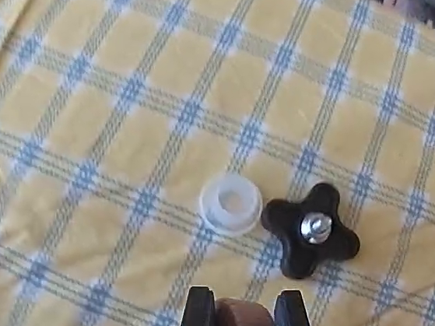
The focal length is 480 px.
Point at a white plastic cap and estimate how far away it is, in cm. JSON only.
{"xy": [229, 204], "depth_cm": 20.3}
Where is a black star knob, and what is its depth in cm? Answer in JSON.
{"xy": [311, 230], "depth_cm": 19.5}
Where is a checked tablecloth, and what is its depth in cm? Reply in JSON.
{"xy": [68, 98], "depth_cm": 21.0}
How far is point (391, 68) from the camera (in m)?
0.241
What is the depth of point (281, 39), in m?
0.235
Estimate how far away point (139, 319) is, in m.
0.190
